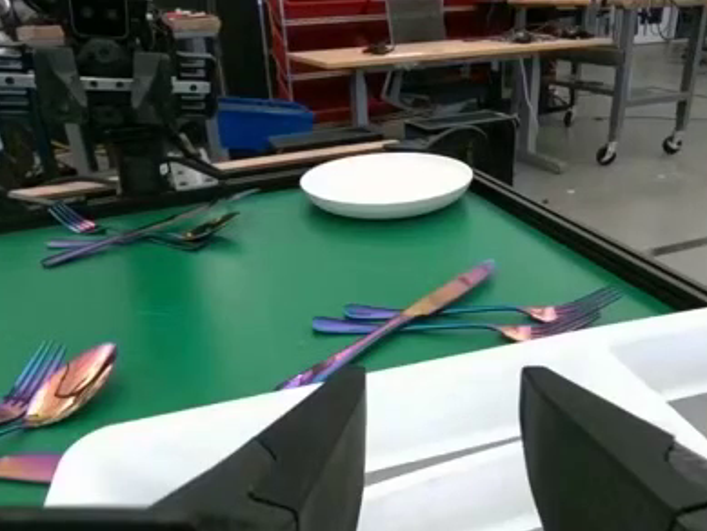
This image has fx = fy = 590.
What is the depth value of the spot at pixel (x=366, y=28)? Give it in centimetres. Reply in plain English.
The range from the camera to the spot at pixel (x=366, y=28) is 362.9 centimetres.
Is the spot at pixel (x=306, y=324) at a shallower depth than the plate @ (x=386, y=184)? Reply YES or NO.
YES.
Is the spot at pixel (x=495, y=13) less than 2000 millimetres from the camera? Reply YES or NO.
NO.
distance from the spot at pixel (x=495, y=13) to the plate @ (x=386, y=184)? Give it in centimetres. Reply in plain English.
The distance separating the spot at pixel (x=495, y=13) and the plate @ (x=386, y=184) is roughly 369.8 centimetres.
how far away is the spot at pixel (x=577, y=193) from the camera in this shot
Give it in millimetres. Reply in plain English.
Measured from the camera, the spot at pixel (x=577, y=193) is 3071 millimetres away.
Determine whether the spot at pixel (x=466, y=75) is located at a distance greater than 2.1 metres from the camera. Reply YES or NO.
YES.
